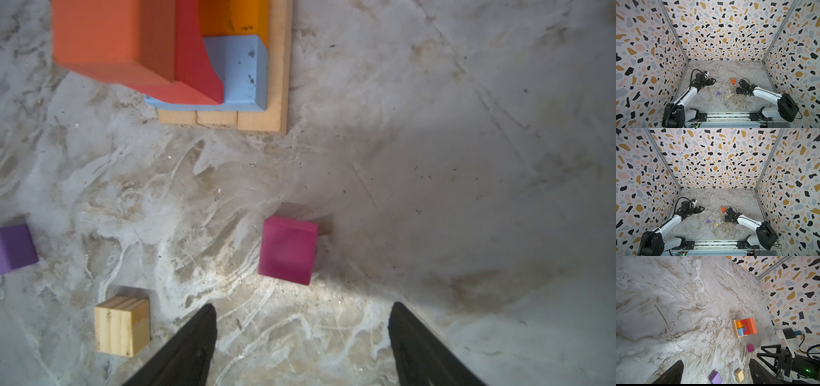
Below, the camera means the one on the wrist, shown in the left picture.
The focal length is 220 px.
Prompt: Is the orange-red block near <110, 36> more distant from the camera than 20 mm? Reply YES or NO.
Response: YES

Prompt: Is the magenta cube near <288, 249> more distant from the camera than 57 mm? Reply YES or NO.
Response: YES

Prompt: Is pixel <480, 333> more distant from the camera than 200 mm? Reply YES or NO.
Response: NO

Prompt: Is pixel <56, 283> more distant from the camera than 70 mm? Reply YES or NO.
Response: YES

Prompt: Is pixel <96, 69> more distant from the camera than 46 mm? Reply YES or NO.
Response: YES

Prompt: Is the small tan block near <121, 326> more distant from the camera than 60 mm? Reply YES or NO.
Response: YES

